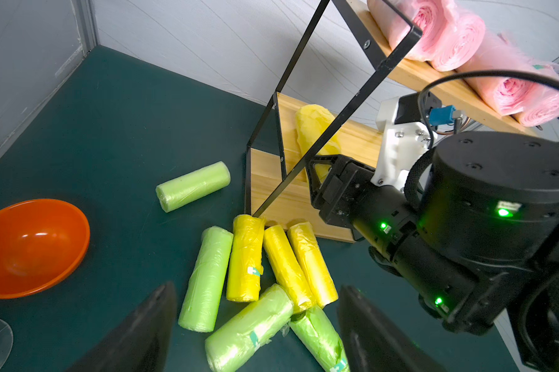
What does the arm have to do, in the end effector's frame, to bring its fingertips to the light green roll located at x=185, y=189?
Left by 13 cm, down by 10 cm and forward by 27 cm
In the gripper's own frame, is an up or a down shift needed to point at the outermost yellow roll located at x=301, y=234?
Down
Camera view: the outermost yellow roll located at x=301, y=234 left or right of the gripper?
Right
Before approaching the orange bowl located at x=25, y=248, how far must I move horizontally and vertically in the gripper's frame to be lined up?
Left by 30 cm and down by 11 cm
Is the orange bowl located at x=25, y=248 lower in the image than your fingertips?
No
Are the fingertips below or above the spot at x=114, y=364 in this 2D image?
Above
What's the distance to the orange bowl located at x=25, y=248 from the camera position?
27 cm
